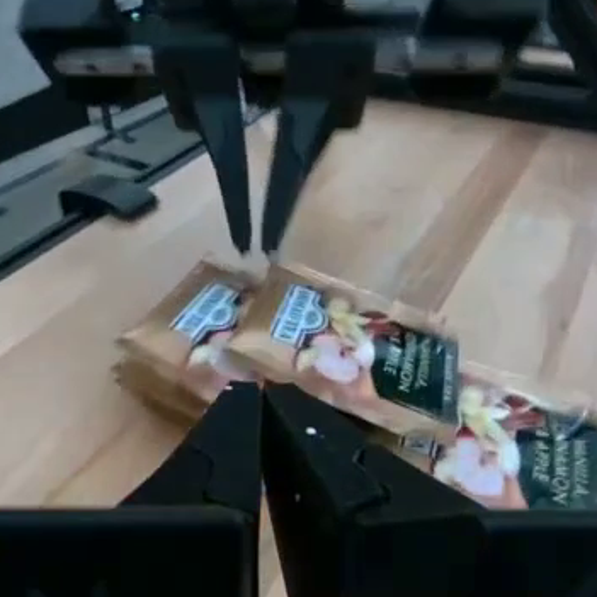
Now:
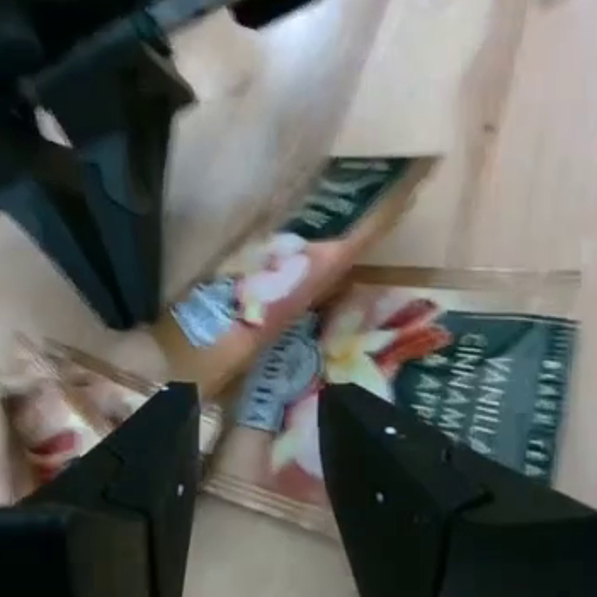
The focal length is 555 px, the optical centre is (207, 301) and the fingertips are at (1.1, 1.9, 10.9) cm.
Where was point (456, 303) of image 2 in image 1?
[540, 403]
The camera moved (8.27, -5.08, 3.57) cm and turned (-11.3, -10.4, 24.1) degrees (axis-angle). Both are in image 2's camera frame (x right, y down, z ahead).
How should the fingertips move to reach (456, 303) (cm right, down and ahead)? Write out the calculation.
Same point in image 1: (540, 403)
Lens distortion: small
Without the rotation = (540, 403) rotated by (11.3, 10.4, -24.1) degrees = (688, 112)
Shift in x = 688 - 456 = 232 px
Pixels from centre = 688 - 207 = 481 px
Depth = (focal length · move right - pixels from centre · move ahead) / shift = (555 · 8.27 - 481 · 3.57) / 232 = (4589.85 - 1717.17) / 232 = 2872.68 / 232 = 12.4 cm
Right of the camera = (x - centre x) · depth / focal length = (456 - 207) · 12.4 / 555 = 5.6 cm
Down from the camera = (y - centre y) · depth / focal length = (303 - 301) · 12.4 / 555 = 0.0 cm
Offset = (right, down, depth) - fingertips = (5.6, 0.0, 12.4) - (1.1, 1.9, 10.9) = (4.5, -1.9, 1.5) cm
If I closed now, would that point be between the fingertips? no
